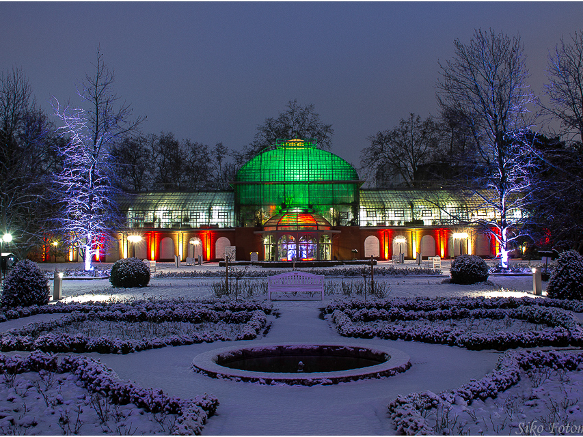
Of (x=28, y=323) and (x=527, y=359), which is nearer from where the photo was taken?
(x=527, y=359)

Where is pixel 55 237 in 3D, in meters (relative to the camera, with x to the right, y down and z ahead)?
(-14.59, 1.16, 29.48)

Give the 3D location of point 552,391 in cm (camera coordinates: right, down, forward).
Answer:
(344, 228, 619)

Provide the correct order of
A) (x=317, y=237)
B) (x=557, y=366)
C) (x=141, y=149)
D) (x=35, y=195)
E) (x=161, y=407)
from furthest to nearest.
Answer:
(x=141, y=149), (x=317, y=237), (x=35, y=195), (x=557, y=366), (x=161, y=407)

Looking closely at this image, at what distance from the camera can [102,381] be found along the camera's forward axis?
6.16 metres

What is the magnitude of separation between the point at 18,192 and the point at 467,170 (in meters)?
25.4

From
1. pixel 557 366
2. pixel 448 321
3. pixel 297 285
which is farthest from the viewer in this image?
pixel 297 285

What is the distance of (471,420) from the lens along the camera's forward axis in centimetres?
528

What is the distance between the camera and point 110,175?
29.7 m

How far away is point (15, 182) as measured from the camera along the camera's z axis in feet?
91.7

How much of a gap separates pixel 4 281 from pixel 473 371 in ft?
43.6

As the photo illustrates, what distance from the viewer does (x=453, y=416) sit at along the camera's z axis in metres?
5.29

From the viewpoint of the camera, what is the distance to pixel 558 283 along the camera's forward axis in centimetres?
1447

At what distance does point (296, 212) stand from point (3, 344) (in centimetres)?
3000

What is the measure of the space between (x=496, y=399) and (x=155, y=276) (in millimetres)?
21755

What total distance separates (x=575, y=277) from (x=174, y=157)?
47338 millimetres

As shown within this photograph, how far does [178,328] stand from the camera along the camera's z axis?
35.7ft

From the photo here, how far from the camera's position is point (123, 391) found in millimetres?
5840

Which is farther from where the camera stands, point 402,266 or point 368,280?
point 402,266

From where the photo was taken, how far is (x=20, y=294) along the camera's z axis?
13931mm

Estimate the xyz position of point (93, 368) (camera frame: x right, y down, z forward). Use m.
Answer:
(-2.77, 2.10, 6.67)

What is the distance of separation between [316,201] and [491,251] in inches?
616
